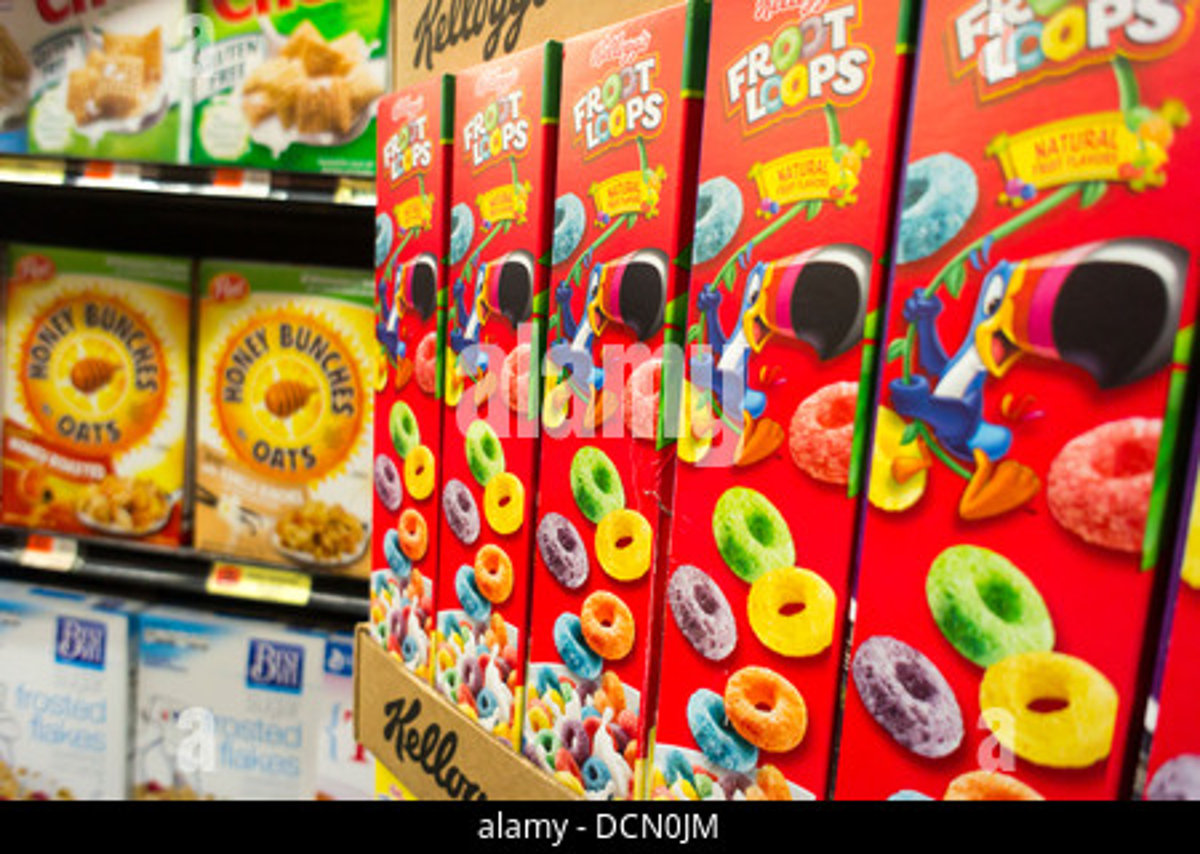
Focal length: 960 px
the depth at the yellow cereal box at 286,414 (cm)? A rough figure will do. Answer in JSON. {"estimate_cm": 81}
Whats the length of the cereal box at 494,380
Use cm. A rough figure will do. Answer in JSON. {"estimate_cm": 31}
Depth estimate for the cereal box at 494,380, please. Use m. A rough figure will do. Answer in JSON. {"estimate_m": 0.44}
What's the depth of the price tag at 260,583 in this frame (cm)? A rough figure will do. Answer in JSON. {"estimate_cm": 83}
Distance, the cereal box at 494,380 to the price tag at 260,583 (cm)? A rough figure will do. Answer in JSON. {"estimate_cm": 48}
